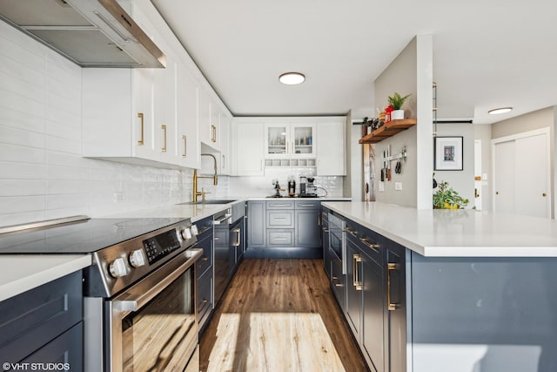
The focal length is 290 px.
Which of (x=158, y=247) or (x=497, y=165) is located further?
(x=497, y=165)

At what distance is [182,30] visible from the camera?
7.12 ft

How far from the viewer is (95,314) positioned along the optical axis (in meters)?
0.79

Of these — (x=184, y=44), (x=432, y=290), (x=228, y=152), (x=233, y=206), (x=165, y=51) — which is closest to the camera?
(x=432, y=290)

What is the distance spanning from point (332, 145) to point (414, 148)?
2.30 meters

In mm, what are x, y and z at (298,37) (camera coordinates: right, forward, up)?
(161, 2254, 1174)

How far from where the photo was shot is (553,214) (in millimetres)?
4691

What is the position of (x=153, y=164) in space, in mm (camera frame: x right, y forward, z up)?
(-944, 2160, 164)

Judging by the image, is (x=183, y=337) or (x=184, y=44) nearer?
(x=183, y=337)

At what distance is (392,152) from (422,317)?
206 centimetres

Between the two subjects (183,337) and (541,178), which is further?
(541,178)

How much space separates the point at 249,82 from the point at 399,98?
167cm

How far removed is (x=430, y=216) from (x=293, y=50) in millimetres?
1740

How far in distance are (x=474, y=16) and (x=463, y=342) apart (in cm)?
214

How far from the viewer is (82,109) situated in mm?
1610

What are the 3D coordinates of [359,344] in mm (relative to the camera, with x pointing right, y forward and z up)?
(492, 1747, -968)

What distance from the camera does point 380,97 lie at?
3.09m

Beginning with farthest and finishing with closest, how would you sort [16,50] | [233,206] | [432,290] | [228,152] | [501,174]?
[501,174]
[228,152]
[233,206]
[16,50]
[432,290]

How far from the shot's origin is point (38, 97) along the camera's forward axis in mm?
1345

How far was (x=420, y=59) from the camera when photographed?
2240mm

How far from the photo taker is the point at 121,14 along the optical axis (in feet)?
3.73

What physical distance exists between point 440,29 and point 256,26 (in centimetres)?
140

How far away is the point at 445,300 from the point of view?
1.03m
